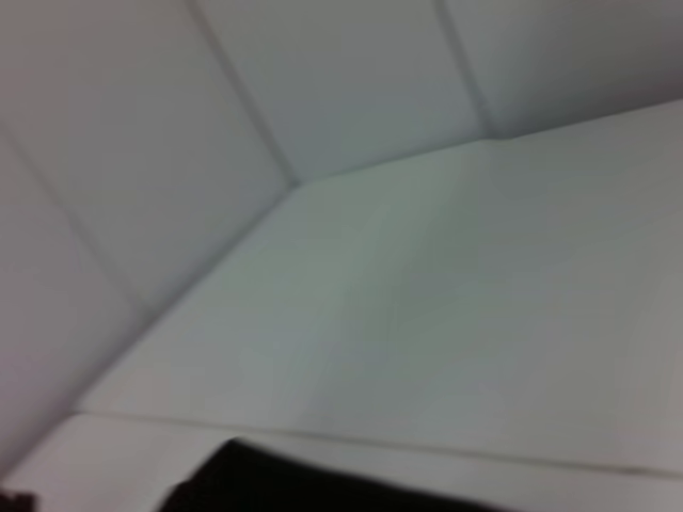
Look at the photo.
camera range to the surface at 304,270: 0.871m
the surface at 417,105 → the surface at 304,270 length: 0.314m
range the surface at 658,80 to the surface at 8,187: 0.828m
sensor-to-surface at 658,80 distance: 0.818m
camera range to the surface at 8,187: 0.821m
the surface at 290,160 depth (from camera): 1.154m
